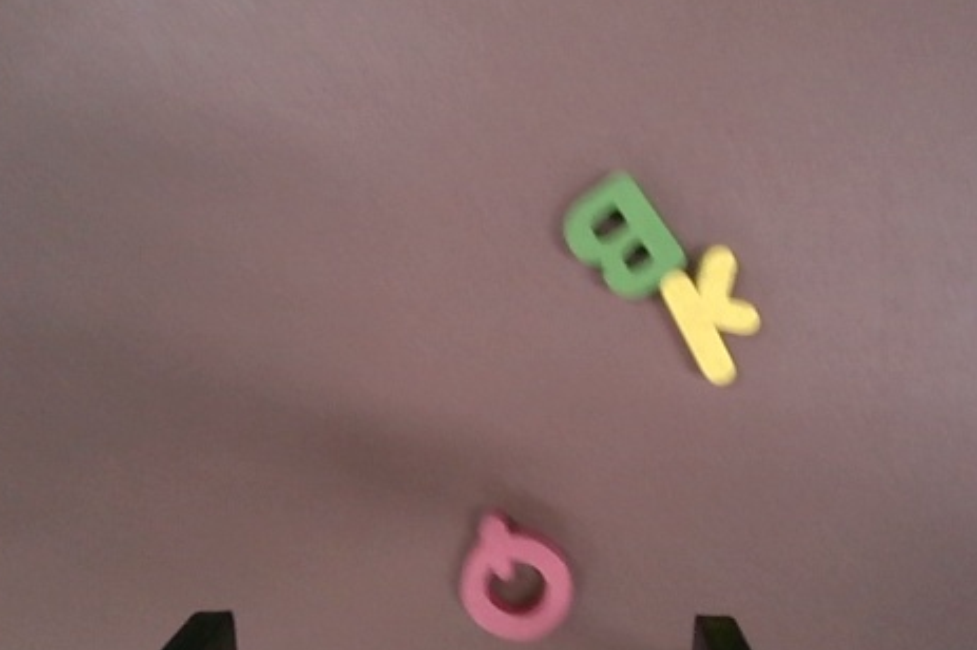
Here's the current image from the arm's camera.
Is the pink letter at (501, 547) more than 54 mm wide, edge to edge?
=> no
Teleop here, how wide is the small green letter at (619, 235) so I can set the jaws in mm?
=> 32
